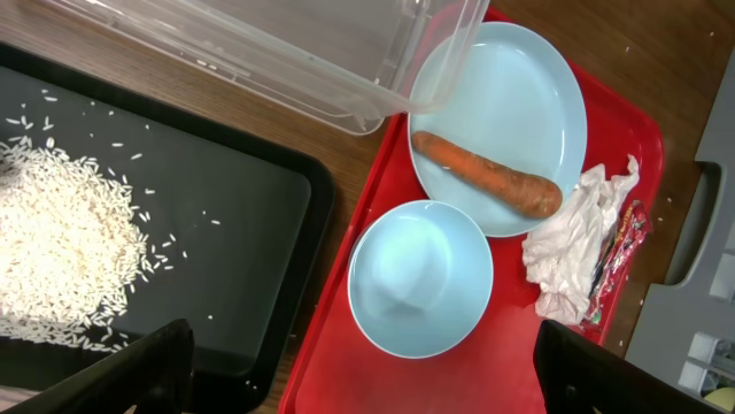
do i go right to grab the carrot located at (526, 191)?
yep
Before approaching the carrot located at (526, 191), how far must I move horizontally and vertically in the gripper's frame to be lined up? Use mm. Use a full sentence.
The alignment correction needed for the carrot located at (526, 191) in the gripper frame is 134 millimeters to the right and 54 millimeters down.
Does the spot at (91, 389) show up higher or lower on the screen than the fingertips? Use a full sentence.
The spot at (91, 389) is lower in the 2D image.
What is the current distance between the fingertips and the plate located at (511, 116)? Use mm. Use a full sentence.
Measured at the fingertips, my distance to the plate located at (511, 116) is 305 millimeters.
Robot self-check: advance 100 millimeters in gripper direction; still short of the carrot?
yep
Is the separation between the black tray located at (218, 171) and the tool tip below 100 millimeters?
nope
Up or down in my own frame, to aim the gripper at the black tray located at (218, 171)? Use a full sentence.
In the end effector's frame, the vertical direction toward the black tray located at (218, 171) is down.
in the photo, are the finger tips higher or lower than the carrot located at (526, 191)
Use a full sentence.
The finger tips are lower in the photo.
